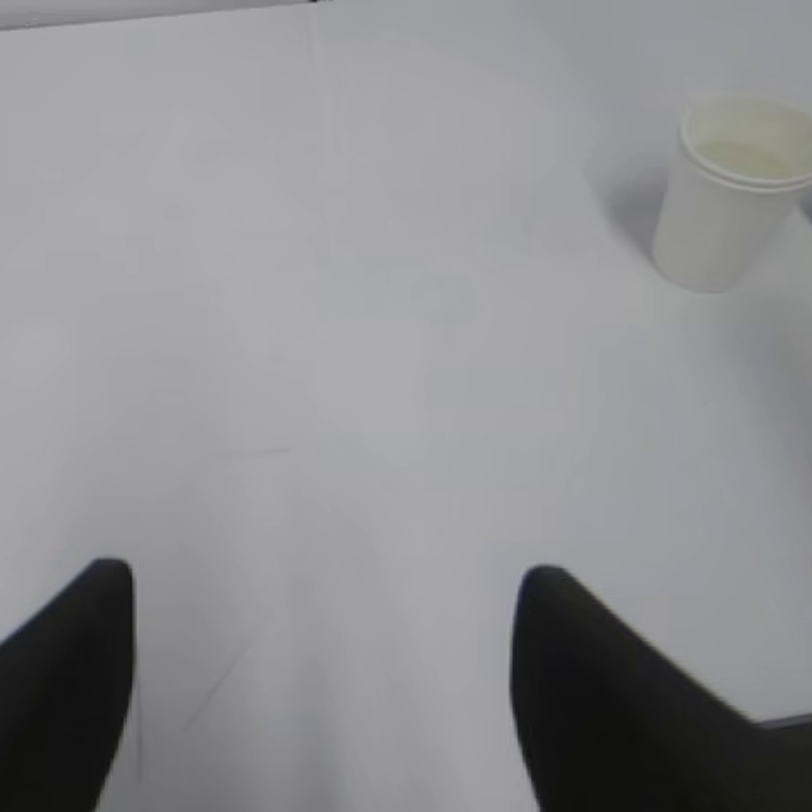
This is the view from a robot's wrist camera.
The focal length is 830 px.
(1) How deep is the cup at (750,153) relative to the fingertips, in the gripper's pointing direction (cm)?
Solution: 35.4cm.
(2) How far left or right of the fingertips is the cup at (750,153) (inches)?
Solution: For the cup at (750,153): 8.8in to the right.
